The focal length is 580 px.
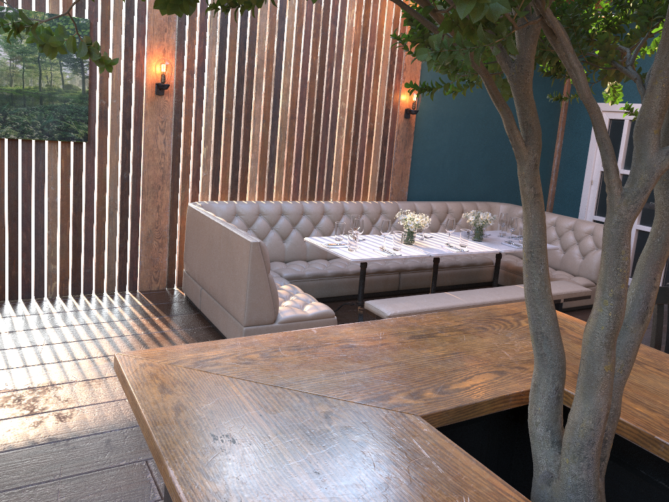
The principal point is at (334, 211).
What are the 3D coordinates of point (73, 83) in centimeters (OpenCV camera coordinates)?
(-212, -104, 470)

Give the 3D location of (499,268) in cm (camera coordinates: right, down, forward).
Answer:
(166, 57, 582)

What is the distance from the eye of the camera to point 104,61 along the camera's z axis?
129 centimetres

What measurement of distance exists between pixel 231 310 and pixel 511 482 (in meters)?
2.30

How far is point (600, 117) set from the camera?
1.07 metres

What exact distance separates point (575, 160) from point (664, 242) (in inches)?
271

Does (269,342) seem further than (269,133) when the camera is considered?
No

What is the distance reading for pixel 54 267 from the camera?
16.2 feet

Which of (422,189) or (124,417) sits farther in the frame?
(422,189)

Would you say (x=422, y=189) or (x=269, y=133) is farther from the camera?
(x=422, y=189)

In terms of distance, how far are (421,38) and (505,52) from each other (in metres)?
0.49

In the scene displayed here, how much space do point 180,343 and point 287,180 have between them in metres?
2.20

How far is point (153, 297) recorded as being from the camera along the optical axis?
5194mm

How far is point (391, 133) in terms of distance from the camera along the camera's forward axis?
6456 mm

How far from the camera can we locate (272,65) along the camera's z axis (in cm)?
560

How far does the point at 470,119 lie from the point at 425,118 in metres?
0.70

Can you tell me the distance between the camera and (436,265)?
212 inches

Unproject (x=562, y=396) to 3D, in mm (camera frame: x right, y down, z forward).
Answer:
(553, 446, 1399)

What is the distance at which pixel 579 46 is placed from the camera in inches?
68.6

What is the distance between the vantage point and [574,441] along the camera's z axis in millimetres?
1293

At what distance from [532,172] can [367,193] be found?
508cm

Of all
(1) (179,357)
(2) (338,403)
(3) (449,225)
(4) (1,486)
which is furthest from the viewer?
(3) (449,225)

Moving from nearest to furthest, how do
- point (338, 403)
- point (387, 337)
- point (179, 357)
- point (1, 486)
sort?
1. point (338, 403)
2. point (179, 357)
3. point (387, 337)
4. point (1, 486)
